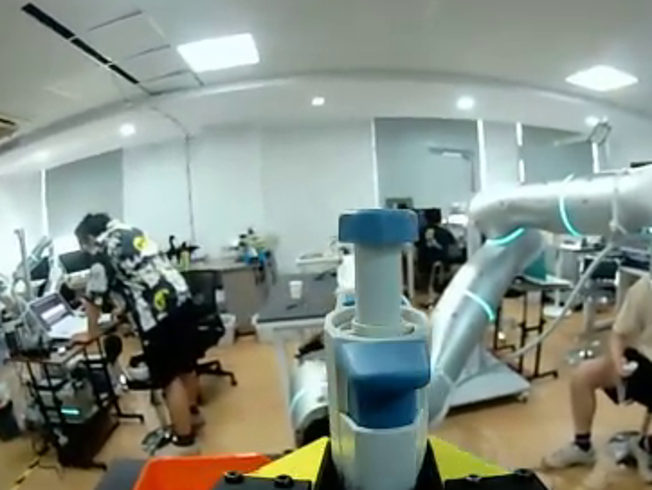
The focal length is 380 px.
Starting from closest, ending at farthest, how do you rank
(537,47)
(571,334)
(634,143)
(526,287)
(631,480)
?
(631,480)
(526,287)
(537,47)
(571,334)
(634,143)

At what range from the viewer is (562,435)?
161.1 cm

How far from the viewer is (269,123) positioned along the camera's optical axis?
5181mm

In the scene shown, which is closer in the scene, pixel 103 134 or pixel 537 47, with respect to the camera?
pixel 537 47

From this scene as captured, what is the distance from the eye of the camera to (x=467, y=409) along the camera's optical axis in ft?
6.798

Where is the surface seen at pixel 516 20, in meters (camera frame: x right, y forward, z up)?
(1.332, 2.268, 1.757)

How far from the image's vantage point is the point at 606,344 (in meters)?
2.595

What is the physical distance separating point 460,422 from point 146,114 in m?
4.149

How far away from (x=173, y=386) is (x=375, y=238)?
2.194 metres

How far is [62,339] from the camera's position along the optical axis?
1.722m

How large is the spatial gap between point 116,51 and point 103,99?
116.2cm

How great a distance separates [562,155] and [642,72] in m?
2.918

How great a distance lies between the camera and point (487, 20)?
2.355 meters

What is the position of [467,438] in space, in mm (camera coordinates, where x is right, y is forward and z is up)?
(751, 1774, -1039)

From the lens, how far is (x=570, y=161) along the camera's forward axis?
539.1cm

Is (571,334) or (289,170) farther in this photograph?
(289,170)

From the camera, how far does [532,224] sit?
59.4cm

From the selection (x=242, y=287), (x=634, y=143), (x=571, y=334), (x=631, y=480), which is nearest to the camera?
(x=631, y=480)

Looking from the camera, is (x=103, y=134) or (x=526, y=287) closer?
(x=526, y=287)

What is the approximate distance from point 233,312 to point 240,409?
161.6 cm

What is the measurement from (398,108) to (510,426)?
4.147 m

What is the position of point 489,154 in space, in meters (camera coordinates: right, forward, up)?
(2.491, 5.509, 1.491)

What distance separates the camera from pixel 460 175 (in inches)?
215.97
